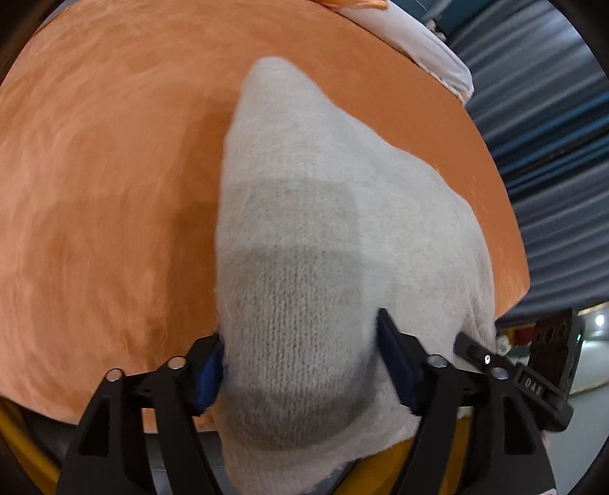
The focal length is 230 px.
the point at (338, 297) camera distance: 9.3 cm.
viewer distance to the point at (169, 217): 13.2 cm.
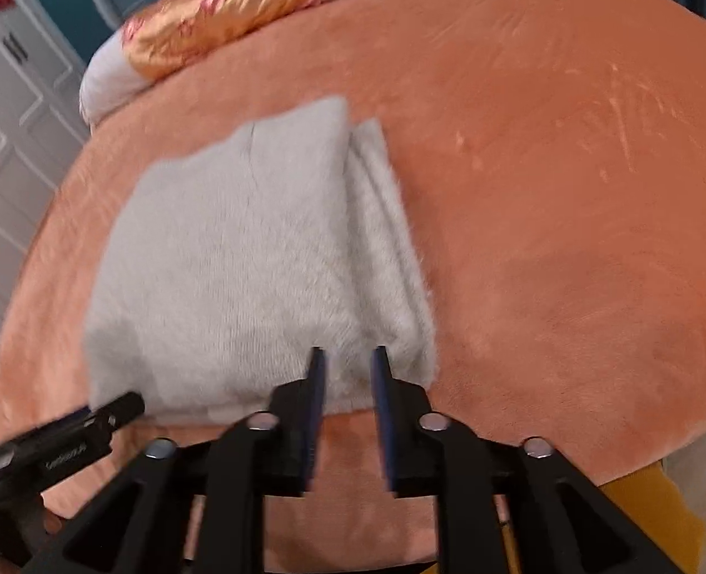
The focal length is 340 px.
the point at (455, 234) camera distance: 20.9 cm.
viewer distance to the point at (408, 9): 44.9 cm.
